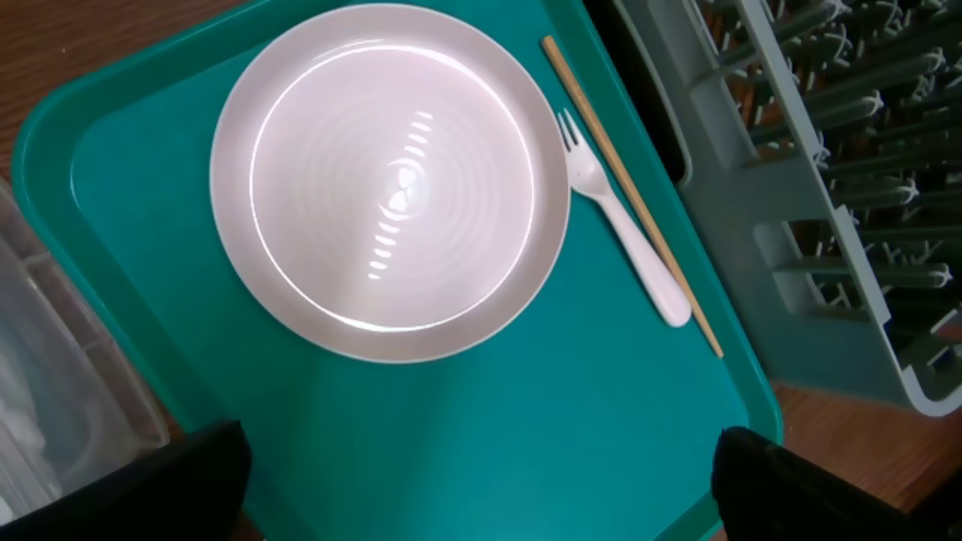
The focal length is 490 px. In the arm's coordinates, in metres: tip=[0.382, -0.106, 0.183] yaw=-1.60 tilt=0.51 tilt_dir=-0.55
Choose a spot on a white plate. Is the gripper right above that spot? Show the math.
White plate: at (388, 181)
Where the gripper would land: (391, 326)
Gap right in the picture ≈ -0.002 m
Gap up in the picture ≈ 0.080 m
Picture right, in the arm's axes = (cos(yaw), sin(yaw)) = (cos(-1.60), sin(-1.60)) = (-0.029, -1.000)
Picture up, in the arm's axes = (-sin(yaw), cos(yaw)) = (1.000, -0.029)
Move = gap right × picture right + gap up × picture up = -0.002 × (-0.029, -1.000) + 0.080 × (1.000, -0.029) = (0.080, 0.000) m
New position = tip + move = (0.382, -0.106) + (0.080, 0.000) = (0.462, -0.106) m
Length of the move = √(0.080² + 0.000²) = 0.080 m
Lined up (within 0.02 m)? 0.080 ≥ 0.02, so no
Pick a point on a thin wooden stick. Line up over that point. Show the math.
Thin wooden stick: at (556, 57)
Where the gripper would land: (391, 326)
Gap right in the picture ≈ 0.095 m
Gap up in the picture ≈ 0.158 m
Picture right, in the arm's axes = (cos(yaw), sin(yaw)) = (cos(-1.60), sin(-1.60)) = (-0.029, -1.000)
Picture up, in the arm's axes = (-sin(yaw), cos(yaw)) = (1.000, -0.029)
Move = gap right × picture right + gap up × picture up = 0.095 × (-0.029, -1.000) + 0.158 × (1.000, -0.029) = (0.155, -0.100) m
New position = tip + move = (0.382, -0.106) + (0.155, -0.100) = (0.537, -0.206) m
Length of the move = √(0.155² + (-0.100)²) = 0.184 m
Lined up before moving (within 0.02 m)? 0.184 ≥ 0.02, so no
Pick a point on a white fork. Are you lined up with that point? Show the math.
White fork: at (586, 172)
Where the gripper would land: (391, 326)
Gap right in the picture ≈ 0.116 m
Gap up in the picture ≈ 0.091 m
Picture right, in the arm's axes = (cos(yaw), sin(yaw)) = (cos(-1.60), sin(-1.60)) = (-0.029, -1.000)
Picture up, in the arm's axes = (-sin(yaw), cos(yaw)) = (1.000, -0.029)
Move = gap right × picture right + gap up × picture up = 0.116 × (-0.029, -1.000) + 0.091 × (1.000, -0.029) = (0.088, -0.119) m
New position = tip + move = (0.382, -0.106) + (0.088, -0.119) = (0.470, -0.225) m
Length of the move = √(0.088² + (-0.119)²) = 0.148 m
Lined up (within 0.02 m)? 0.148 ≥ 0.02, so no
